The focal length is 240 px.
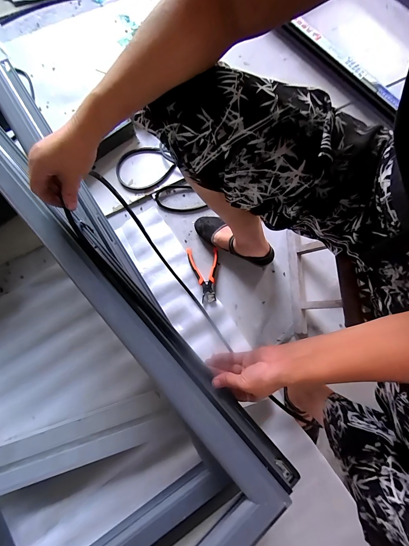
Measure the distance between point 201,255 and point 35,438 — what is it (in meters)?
0.632

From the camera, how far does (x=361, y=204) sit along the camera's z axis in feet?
1.212

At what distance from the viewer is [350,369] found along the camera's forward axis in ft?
0.995

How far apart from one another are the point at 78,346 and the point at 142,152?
649 mm

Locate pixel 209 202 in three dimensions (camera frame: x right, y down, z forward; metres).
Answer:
(0.010, -0.138, 0.477)

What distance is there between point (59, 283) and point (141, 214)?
318 millimetres

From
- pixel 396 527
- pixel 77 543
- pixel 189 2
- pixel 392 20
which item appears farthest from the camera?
pixel 392 20

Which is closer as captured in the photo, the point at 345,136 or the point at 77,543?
the point at 345,136

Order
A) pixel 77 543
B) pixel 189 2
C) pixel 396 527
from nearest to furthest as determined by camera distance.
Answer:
1. pixel 189 2
2. pixel 396 527
3. pixel 77 543

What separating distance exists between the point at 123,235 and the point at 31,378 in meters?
0.472

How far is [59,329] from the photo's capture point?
2.277ft

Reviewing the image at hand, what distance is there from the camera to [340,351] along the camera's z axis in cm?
31.6

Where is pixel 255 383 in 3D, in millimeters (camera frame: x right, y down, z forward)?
(74, 159, 352)

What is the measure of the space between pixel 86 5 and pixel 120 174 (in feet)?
2.604

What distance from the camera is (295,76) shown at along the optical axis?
95.1 centimetres

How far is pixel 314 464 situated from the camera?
0.585 meters

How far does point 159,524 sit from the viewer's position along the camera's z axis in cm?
36.5

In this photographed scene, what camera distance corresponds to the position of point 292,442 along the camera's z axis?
595 millimetres

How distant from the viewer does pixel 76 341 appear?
2.251 feet

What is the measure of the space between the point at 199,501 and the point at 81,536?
45.9 centimetres

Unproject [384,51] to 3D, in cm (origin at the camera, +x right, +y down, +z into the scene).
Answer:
(70.0, -86.0, 95.2)

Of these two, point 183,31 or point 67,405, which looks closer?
point 183,31

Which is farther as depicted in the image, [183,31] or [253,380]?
[253,380]
